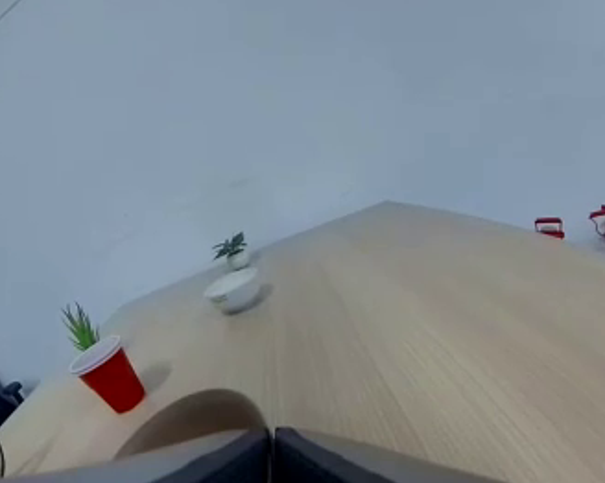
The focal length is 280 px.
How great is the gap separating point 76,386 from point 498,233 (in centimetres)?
78.0

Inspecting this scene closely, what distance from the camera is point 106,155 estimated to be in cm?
84.1

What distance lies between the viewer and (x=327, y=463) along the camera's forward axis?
0.218ft

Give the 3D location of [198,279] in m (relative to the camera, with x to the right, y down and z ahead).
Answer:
(-0.320, 0.110, 0.813)

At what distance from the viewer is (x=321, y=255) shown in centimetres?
59.6

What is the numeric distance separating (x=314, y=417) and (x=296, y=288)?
285 mm

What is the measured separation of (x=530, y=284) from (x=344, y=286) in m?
0.24

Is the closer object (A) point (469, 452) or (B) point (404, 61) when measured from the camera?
(A) point (469, 452)

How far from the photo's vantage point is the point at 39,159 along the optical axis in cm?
80.6

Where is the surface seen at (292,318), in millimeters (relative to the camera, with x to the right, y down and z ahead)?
(-13, 105, 372)

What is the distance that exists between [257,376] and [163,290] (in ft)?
2.42

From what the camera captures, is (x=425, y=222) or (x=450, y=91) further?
(x=450, y=91)

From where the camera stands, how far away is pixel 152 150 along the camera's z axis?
857mm

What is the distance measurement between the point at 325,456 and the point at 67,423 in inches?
17.36

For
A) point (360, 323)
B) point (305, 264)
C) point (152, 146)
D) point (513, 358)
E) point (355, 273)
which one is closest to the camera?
point (513, 358)

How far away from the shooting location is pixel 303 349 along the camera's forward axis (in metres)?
0.29

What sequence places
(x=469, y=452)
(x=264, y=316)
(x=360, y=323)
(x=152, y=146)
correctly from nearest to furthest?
1. (x=469, y=452)
2. (x=360, y=323)
3. (x=264, y=316)
4. (x=152, y=146)

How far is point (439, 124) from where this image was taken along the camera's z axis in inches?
36.55

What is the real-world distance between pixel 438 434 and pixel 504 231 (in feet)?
1.24

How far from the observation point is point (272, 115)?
87.5cm

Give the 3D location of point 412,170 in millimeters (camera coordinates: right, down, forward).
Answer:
(375, -250, 946)

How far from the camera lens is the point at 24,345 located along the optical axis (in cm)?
92.3

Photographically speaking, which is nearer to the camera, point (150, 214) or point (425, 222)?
point (425, 222)
